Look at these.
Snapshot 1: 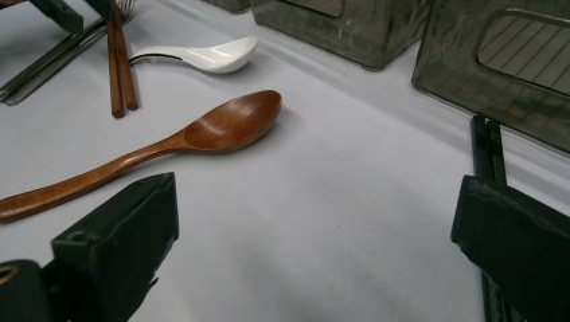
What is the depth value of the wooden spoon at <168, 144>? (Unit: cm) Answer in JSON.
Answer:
{"answer_cm": 18.0}
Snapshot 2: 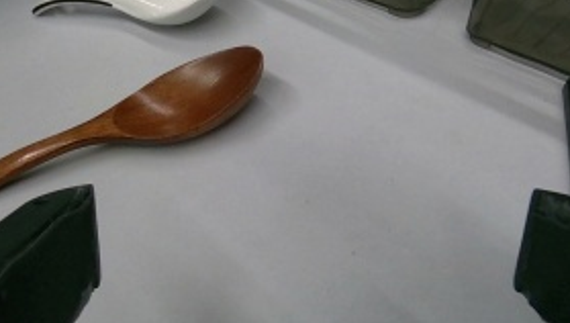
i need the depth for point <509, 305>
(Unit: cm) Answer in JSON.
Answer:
{"answer_cm": 12.5}
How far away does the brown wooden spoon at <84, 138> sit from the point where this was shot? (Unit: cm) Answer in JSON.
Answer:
{"answer_cm": 17.2}
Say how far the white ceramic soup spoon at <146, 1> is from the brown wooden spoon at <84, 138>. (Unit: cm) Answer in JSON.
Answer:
{"answer_cm": 9.8}
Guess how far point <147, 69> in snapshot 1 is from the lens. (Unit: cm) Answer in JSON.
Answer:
{"answer_cm": 26.4}
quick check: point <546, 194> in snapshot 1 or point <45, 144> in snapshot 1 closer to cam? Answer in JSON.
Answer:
{"answer": "point <546, 194> in snapshot 1"}
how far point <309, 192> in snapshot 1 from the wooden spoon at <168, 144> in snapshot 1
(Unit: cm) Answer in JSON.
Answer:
{"answer_cm": 9.2}
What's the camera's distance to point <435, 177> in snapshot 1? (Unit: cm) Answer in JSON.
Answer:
{"answer_cm": 15.6}
